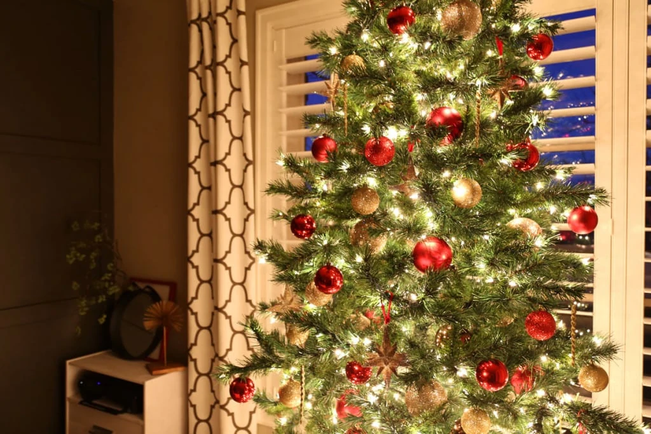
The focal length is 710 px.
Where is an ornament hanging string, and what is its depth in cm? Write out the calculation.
Location: (573, 333)
Edges: (573, 302), (573, 365)
Size in pixels = 365 - 302 = 63 px
Actual size ≈ 14.6 cm
Depth = focal length * actual size / size in pixels = 710 * 14.6 / 63 = 164.5 cm
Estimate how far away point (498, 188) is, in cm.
173.1
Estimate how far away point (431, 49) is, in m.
1.718
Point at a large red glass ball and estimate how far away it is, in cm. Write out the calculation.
Location: (431, 254)
Edges: (411, 255), (452, 253)
Size in pixels = sqrt((452 - 411)^2 + (255 - 253)^2) = 41 px
Actual size ≈ 8.9 cm
Depth = focal length * actual size / size in pixels = 710 * 8.9 / 41 = 154.1 cm
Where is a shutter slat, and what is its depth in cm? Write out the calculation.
Location: (569, 55)
Edges: (538, 62), (595, 51)
Size in pixels = sqrt((595 - 538)^2 + (62 - 51)^2) = 58 px
Actual size ≈ 17.2 cm
Depth = focal length * actual size / size in pixels = 710 * 17.2 / 58 = 210.6 cm
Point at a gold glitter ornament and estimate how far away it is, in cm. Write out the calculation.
Location: (425, 398)
Edges: (405, 403), (446, 391)
Size in pixels = sqrt((446 - 405)^2 + (403 - 391)^2) = 43 px
Actual size ≈ 9.8 cm
Depth = focal length * actual size / size in pixels = 710 * 9.8 / 43 = 161.8 cm
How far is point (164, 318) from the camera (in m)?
2.728
